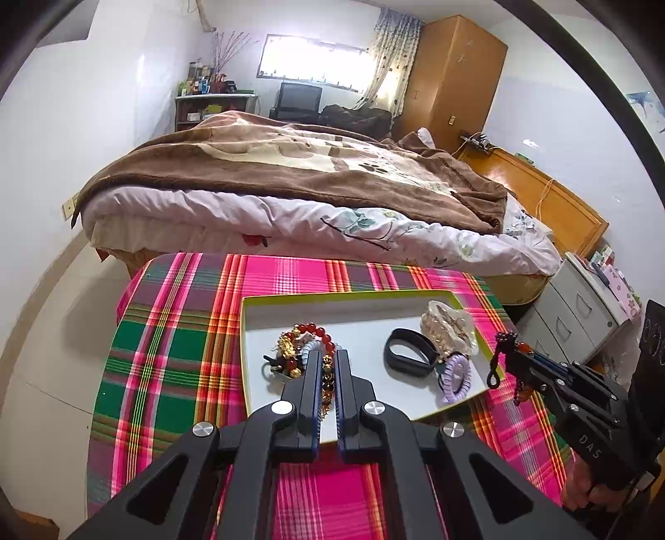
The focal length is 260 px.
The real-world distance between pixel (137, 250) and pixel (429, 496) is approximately 0.73 m.
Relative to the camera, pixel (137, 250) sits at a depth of 0.52 m.
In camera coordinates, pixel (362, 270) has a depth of 0.38 m.
